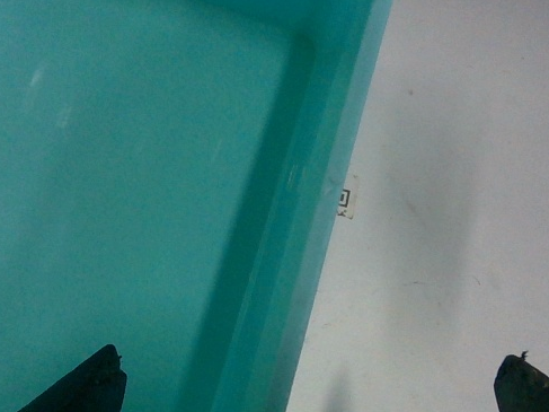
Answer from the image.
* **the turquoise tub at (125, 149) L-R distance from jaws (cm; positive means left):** +6.5
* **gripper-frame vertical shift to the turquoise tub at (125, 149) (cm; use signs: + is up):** +1.8
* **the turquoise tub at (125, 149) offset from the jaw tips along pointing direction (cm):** 9.5
